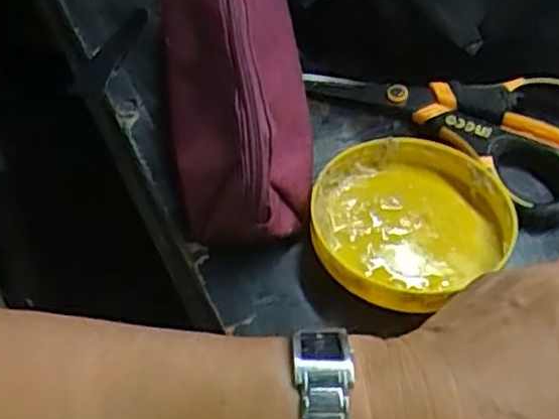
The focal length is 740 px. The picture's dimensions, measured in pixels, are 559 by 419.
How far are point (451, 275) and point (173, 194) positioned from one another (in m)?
0.14

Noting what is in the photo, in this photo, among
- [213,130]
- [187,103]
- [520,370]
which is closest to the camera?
[520,370]

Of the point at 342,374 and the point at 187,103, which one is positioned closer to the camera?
the point at 342,374

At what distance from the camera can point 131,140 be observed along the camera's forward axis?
407 mm

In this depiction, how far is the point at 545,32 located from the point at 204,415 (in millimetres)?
273

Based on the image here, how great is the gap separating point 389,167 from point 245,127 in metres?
0.10

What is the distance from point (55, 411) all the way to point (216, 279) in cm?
11.5

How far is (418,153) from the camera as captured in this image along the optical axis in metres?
0.38

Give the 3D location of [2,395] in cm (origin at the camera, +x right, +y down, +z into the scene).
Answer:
(-10.2, 6.9, 26.6)

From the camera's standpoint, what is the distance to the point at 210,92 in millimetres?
372

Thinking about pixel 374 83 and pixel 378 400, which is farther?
pixel 374 83

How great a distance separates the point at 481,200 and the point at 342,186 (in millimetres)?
67

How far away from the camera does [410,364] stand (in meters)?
0.27

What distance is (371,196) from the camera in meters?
0.38

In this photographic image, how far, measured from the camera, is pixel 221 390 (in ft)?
0.89

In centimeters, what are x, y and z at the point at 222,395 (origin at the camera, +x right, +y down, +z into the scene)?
(-2.1, 6.8, 27.0)

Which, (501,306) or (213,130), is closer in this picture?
(501,306)

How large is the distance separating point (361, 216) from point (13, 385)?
0.599 ft

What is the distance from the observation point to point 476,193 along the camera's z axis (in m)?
0.37

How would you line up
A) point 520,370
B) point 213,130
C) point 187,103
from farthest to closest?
point 187,103 → point 213,130 → point 520,370

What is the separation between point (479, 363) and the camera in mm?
262

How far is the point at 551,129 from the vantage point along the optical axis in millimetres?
387

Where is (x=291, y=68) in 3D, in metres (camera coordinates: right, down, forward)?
(0.006, -0.070, 0.364)
